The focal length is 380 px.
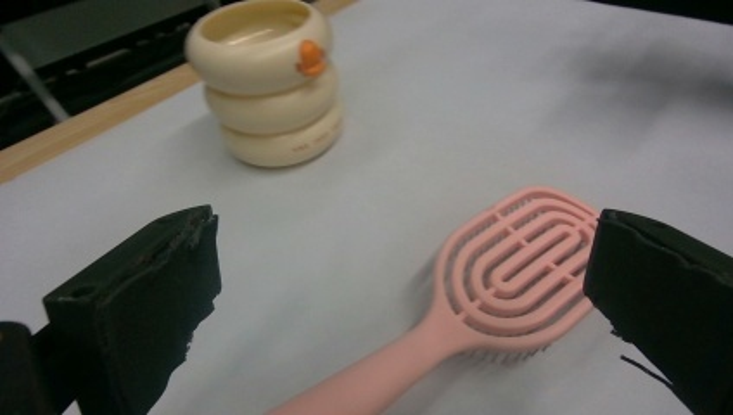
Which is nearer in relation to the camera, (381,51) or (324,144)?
(324,144)

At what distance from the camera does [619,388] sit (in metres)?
0.181

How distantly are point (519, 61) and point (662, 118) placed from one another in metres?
0.143

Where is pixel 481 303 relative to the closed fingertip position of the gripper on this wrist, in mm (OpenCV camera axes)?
(47, 40, 72)

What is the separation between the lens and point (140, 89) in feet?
1.475

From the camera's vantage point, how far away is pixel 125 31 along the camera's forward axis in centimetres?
146.7

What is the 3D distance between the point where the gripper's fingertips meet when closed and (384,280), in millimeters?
121

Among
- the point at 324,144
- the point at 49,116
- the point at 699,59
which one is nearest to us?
the point at 324,144

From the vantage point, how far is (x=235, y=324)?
216mm

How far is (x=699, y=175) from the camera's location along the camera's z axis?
27.1 centimetres

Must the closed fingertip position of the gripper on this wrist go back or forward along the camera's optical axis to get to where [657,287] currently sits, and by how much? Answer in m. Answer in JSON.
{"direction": "back", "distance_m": 0.042}

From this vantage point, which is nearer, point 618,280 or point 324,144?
point 618,280

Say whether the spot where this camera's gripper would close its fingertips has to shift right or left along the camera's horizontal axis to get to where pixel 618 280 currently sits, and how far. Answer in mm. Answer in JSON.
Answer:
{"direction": "right", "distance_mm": 45}

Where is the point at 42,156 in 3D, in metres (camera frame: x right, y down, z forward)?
(-0.315, -0.050, 0.362)

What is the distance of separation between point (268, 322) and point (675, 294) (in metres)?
0.192

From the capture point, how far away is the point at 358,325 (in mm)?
211

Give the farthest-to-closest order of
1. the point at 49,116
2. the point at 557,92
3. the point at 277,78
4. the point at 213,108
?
the point at 49,116, the point at 557,92, the point at 213,108, the point at 277,78

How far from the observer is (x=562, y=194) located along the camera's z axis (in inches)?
8.98

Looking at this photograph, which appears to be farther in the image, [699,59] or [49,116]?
[49,116]

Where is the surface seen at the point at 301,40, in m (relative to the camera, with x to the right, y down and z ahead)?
(-0.042, -0.108, 0.243)

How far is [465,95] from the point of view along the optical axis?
1.173 ft

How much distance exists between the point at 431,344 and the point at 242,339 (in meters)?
0.105

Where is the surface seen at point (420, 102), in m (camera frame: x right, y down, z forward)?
(0.051, -0.099, 0.353)

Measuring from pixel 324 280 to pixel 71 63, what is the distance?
172.7cm

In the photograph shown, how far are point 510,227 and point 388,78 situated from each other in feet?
0.775

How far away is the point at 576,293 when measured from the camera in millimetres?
188
